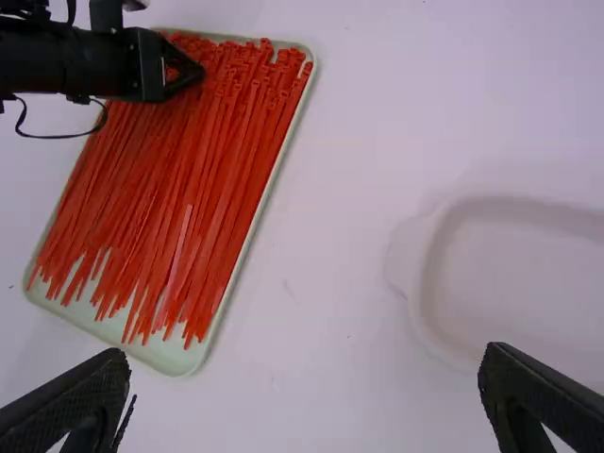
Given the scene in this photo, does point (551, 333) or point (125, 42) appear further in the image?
point (125, 42)

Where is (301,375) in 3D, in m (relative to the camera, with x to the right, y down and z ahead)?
(-0.002, 0.130, 0.332)

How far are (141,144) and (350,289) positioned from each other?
11.81 inches

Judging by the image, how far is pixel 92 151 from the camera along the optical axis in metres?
0.458

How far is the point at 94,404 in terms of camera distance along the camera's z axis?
8.0 cm

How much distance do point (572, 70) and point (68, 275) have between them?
56.5 cm

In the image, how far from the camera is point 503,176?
326 mm

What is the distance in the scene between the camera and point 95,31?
1.085 ft

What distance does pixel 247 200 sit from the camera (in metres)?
0.379

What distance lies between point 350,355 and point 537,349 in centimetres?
14.7

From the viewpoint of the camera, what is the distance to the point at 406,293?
284 mm

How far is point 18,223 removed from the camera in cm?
47.2

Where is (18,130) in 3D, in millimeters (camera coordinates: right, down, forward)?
(-391, -138, 503)

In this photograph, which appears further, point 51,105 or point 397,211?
point 51,105

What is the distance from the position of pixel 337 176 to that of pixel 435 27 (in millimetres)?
189

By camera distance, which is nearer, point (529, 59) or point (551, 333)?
point (551, 333)

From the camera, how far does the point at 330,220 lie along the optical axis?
14.17 inches

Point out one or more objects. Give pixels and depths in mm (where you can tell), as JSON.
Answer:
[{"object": "cable ties", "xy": [180, 180]}, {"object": "dish", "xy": [510, 274], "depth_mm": 304}]
